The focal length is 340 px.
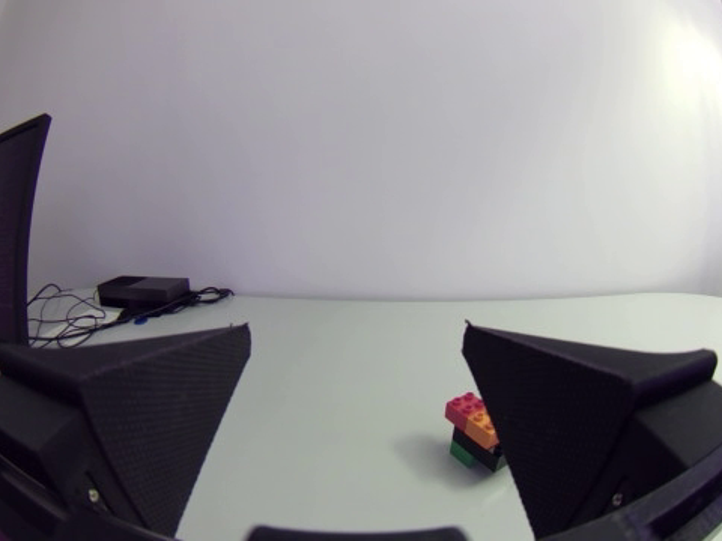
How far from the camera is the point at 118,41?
688 mm

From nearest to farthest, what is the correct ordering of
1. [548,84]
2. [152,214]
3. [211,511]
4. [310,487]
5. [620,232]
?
[211,511] → [310,487] → [548,84] → [620,232] → [152,214]

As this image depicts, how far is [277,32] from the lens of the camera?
0.67 metres

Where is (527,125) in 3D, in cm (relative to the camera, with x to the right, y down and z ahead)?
(39.1, -33.0, 67.6)

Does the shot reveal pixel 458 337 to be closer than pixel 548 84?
Yes

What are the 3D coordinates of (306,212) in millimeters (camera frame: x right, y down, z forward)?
(-127, -133, 778)

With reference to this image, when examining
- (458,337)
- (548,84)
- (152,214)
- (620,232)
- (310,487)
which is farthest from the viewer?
(152,214)

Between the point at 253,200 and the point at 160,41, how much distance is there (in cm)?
58.3

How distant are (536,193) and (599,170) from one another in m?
0.20

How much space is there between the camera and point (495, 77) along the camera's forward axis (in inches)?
25.79

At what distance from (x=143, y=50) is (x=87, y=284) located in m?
0.79

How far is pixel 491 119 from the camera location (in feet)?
2.24

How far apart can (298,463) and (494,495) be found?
0.19 m

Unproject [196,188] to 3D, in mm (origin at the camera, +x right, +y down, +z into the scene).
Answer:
(-422, -204, 784)

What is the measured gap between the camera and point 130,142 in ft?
2.52

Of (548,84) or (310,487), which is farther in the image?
(548,84)

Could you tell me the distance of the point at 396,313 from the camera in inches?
28.58

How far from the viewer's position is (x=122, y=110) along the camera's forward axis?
0.75 m

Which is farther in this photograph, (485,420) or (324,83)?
(324,83)

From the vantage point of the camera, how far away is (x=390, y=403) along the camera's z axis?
0.40m

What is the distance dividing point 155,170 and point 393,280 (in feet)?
2.29

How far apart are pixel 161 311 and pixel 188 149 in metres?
0.41

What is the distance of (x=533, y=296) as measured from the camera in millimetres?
773
